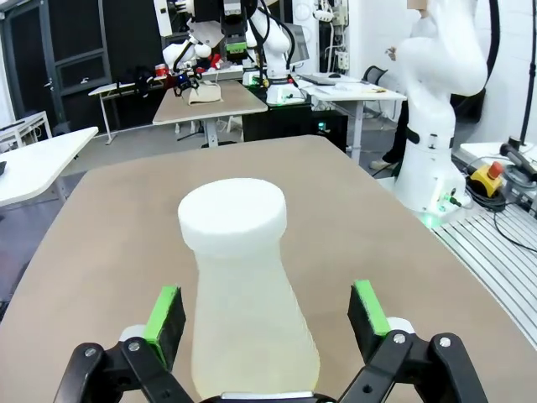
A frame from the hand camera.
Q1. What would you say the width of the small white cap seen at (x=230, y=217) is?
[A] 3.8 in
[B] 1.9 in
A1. B

